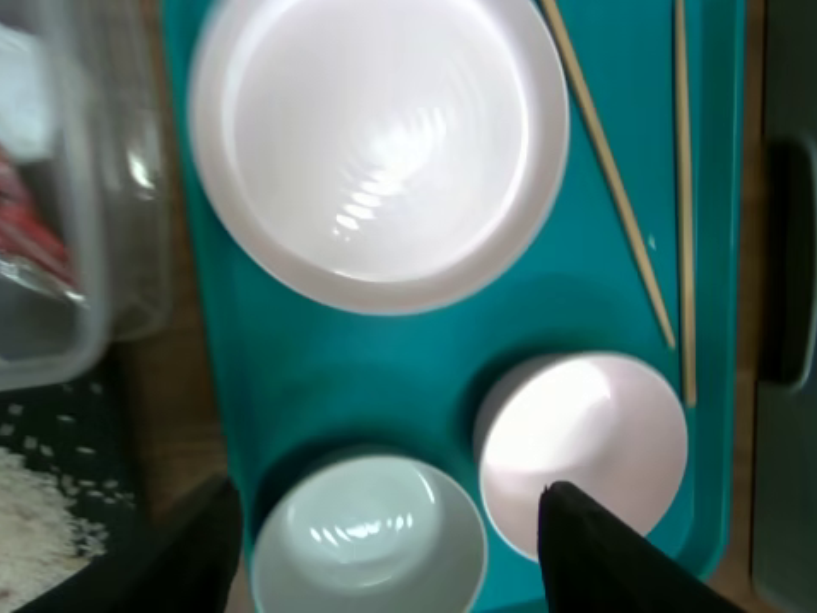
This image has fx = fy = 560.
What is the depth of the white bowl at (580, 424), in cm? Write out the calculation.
True size ≈ 12.3 cm
Edges: (481, 471), (687, 425)
Size in the image = √((687 − 481)² + (471 − 425)²) = 211 px
Distance from the camera = focal length × true size ÷ size in the image = 560 × 12.3 ÷ 211 = 32.6 cm
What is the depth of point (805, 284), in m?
0.323
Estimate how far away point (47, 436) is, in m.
0.283
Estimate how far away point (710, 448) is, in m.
0.355
